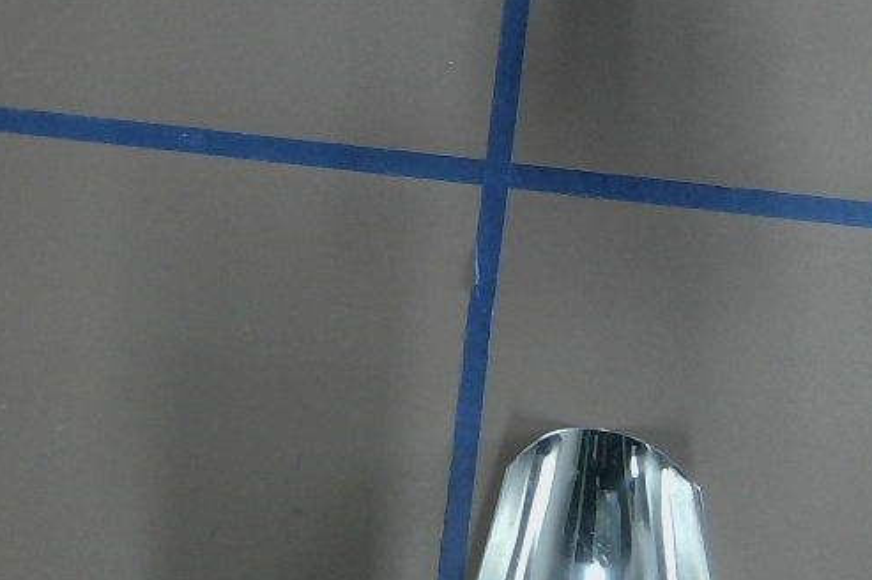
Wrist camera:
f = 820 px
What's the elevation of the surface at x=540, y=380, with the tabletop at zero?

0.0 centimeters

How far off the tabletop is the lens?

32.1 centimeters

